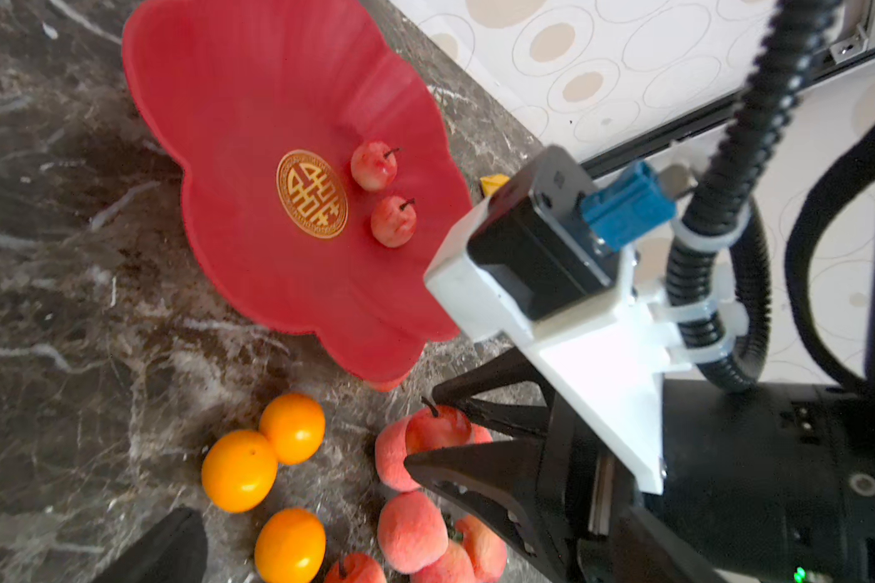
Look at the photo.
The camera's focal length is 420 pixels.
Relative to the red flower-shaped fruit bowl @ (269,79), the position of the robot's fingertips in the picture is lower.
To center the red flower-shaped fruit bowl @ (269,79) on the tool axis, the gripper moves 9.2 cm left and 7.9 cm up.
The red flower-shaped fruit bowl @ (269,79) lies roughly 27.9 cm from the fingertips.
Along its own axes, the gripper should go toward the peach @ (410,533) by 0.2 cm right and 13.9 cm down.
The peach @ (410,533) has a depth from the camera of 24.3 cm.
